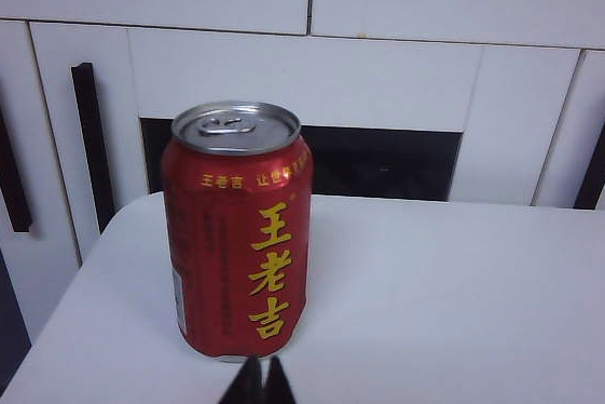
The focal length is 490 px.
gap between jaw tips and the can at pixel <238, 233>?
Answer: roughly 0.10 metres
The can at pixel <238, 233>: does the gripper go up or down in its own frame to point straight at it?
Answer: down
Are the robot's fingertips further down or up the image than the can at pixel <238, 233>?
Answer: down
